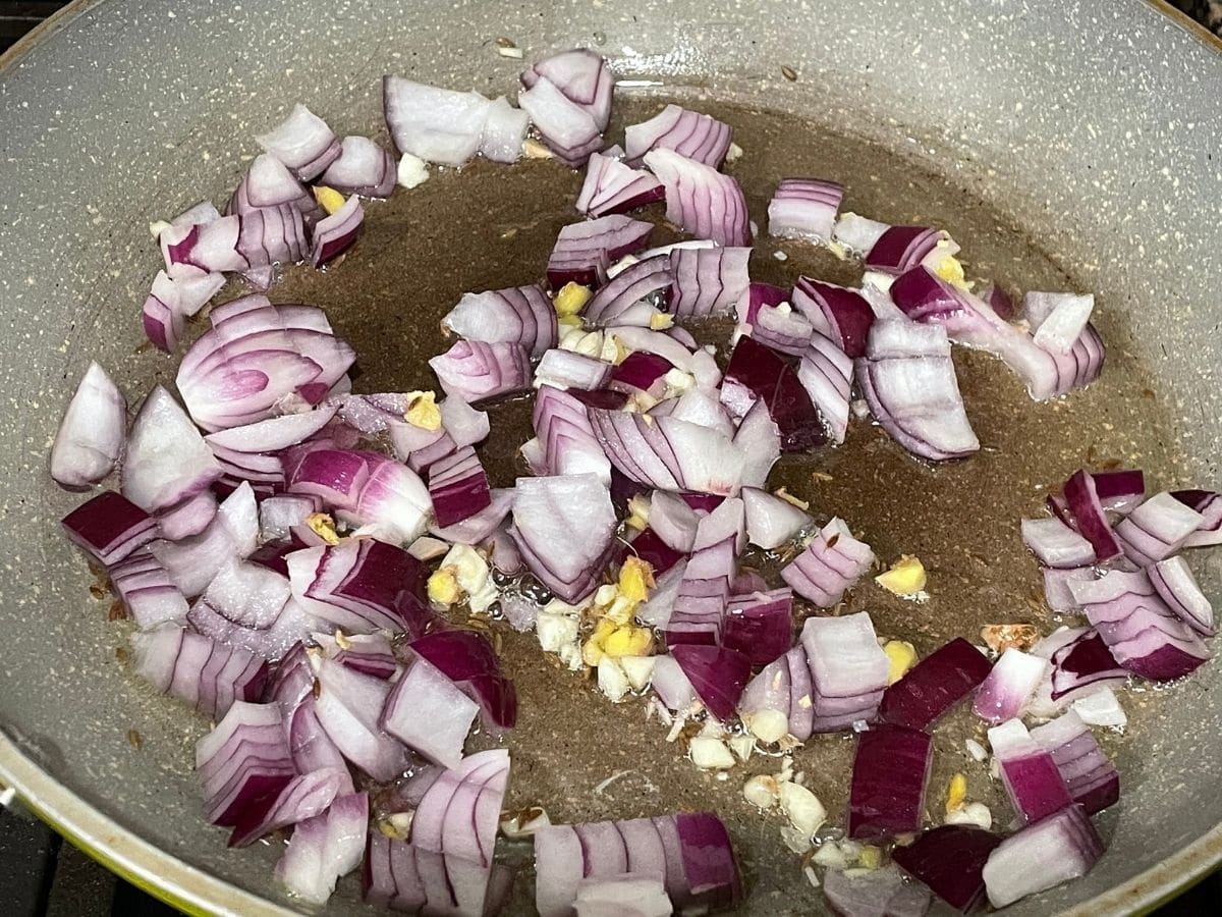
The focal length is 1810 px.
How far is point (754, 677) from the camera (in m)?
0.338
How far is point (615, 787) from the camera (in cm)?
33.0
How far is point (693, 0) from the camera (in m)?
0.423
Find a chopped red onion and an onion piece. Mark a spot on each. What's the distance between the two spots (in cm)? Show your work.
Chopped red onion: pixel (668, 452), depth: about 35.0 cm
Onion piece: pixel (1139, 626), depth: about 34.0 cm
Gap across the image: about 9.4 cm
Depth gap = 35.0 - 34.0 = 1.0 cm
Total distance = sqrt(gap across the image^2 + depth gap^2) = sqrt(9.4^2 + 1.0^2) = 9.5 cm
